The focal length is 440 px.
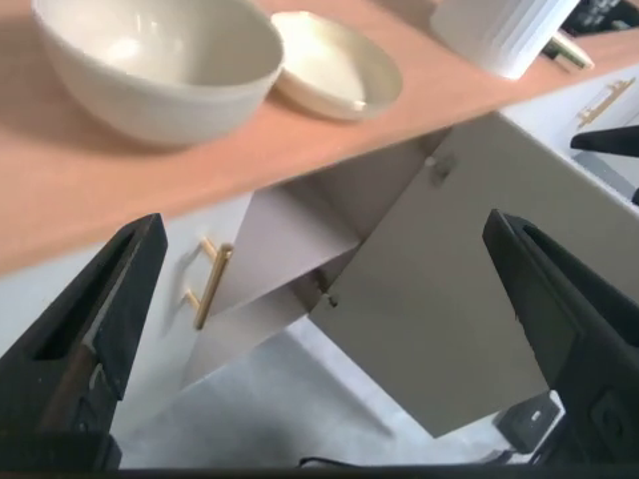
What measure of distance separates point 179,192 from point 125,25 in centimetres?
14.6

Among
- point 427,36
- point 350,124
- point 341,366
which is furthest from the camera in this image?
point 341,366

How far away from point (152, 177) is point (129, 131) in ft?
0.101

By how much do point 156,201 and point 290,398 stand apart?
0.869 meters

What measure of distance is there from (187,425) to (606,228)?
80.3 cm

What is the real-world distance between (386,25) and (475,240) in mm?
332

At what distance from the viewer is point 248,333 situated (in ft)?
2.758

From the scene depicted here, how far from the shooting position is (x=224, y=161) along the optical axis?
254 millimetres

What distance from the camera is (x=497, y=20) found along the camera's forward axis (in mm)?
536

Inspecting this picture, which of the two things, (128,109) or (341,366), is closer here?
(128,109)

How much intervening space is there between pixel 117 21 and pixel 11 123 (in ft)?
0.368

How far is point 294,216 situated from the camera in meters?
0.740

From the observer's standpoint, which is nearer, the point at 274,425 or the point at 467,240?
the point at 467,240

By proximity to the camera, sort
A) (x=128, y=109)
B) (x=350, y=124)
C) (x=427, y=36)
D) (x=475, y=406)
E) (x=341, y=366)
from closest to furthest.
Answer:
(x=128, y=109) < (x=350, y=124) < (x=427, y=36) < (x=475, y=406) < (x=341, y=366)

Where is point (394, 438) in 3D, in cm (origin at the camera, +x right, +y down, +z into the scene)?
(18.5, 49.0, 106.1)

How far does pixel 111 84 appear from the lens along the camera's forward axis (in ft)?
0.682

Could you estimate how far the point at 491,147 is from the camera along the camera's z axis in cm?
59.8

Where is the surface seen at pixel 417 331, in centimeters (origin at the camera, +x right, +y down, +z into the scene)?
(18.4, 17.4, 82.0)

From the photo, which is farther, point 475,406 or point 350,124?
point 475,406

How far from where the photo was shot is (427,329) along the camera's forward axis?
801 mm

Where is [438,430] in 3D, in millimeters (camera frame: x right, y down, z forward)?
(240, 386, 873)

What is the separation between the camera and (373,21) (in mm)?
516

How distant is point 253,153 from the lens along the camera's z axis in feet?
0.882
